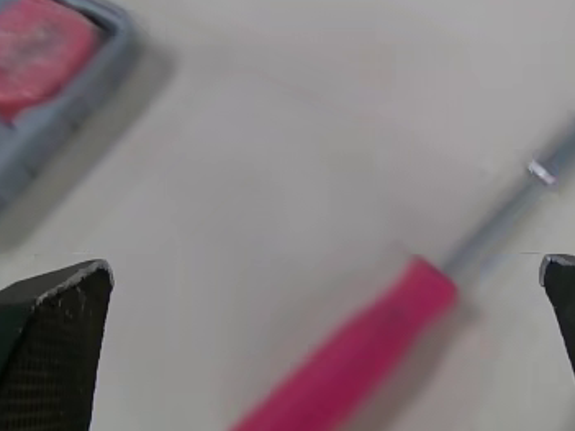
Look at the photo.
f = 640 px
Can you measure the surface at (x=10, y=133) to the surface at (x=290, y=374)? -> It comes to 151 mm.
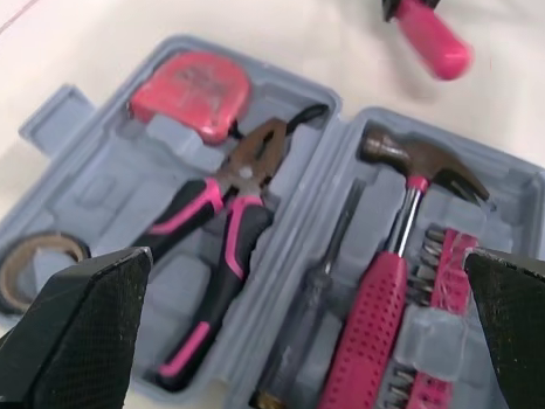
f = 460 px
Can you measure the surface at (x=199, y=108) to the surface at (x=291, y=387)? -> It comes to 158 mm.
